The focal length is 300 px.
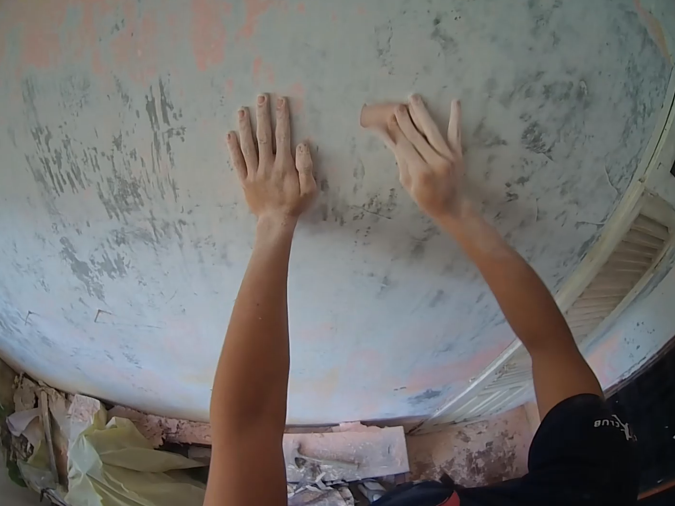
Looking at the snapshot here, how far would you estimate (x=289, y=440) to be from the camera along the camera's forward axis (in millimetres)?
1147

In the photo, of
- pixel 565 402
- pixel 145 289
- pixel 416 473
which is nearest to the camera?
pixel 565 402

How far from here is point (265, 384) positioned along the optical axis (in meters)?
0.251

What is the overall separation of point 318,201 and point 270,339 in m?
0.214

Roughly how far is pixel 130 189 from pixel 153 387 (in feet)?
3.002

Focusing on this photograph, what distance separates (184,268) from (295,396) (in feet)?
2.246

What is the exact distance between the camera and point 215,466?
187mm

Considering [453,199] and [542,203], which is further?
[542,203]

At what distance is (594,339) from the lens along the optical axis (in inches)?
40.08

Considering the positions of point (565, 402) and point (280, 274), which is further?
point (280, 274)

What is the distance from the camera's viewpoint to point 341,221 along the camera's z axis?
454 mm

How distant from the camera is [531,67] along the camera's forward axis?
283mm

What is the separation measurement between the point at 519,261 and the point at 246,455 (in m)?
0.392

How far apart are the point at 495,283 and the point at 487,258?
40mm

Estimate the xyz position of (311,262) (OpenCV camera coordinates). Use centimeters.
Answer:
(-4.5, 1.7, 51.1)

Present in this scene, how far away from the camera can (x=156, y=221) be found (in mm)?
408

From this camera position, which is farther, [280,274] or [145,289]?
[145,289]

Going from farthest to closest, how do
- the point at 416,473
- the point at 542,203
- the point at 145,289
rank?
the point at 416,473
the point at 145,289
the point at 542,203

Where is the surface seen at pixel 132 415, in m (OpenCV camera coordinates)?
(-1.125, 0.861, 1.125)

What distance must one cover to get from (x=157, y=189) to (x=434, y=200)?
0.387m

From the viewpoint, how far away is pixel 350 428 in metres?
1.221

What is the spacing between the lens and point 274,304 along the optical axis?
319 millimetres

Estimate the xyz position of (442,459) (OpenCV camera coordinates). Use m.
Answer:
(0.699, 1.368, 1.515)
